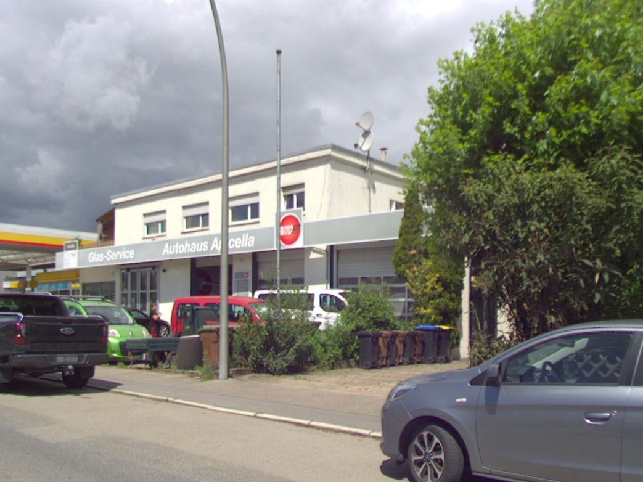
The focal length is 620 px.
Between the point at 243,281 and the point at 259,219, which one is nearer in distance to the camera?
the point at 243,281

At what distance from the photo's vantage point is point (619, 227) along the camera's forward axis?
777 centimetres

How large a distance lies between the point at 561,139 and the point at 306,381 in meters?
6.54

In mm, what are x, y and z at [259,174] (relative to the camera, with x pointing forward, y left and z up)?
(26378, 2658, 2748)

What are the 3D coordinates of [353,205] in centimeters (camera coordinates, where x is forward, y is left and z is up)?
(2478, -126, 135)

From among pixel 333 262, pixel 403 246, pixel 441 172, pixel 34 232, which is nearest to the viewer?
pixel 441 172

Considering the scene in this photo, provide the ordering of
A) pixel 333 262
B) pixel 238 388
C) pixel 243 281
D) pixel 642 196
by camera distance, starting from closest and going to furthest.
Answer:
pixel 642 196 < pixel 238 388 < pixel 333 262 < pixel 243 281

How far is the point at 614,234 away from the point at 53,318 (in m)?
10.1

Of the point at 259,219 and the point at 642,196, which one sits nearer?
the point at 642,196

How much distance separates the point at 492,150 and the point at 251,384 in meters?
6.18

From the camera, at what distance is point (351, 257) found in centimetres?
2301

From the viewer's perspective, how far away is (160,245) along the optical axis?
2883 cm

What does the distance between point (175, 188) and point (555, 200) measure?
78.4ft

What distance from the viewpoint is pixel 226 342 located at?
12.1m

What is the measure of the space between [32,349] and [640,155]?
983 centimetres

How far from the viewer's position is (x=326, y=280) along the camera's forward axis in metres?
23.3

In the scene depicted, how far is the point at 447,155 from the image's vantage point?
10.2 m

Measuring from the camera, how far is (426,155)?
32.3 ft

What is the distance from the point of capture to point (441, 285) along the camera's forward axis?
18687mm

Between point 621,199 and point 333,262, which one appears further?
point 333,262

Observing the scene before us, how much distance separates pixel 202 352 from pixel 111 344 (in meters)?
3.48

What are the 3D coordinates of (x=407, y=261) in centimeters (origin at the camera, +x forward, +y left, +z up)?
(1920, -263, -63)

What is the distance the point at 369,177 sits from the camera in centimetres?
2557
